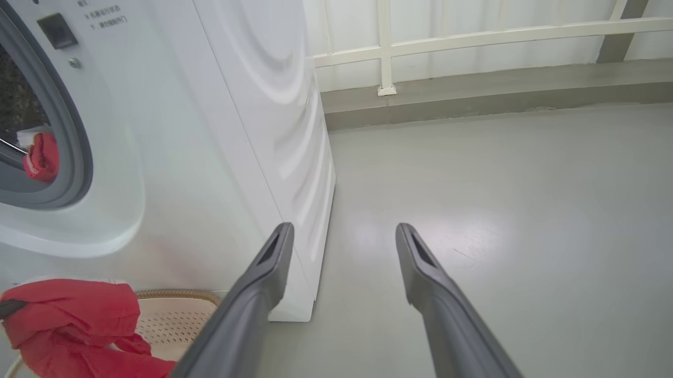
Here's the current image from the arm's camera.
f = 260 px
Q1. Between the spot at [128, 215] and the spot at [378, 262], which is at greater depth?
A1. the spot at [378, 262]

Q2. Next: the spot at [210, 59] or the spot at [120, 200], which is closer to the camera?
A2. the spot at [210, 59]

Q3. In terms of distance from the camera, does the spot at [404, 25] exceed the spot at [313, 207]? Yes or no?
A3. yes

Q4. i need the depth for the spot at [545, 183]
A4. around 57.8 centimetres

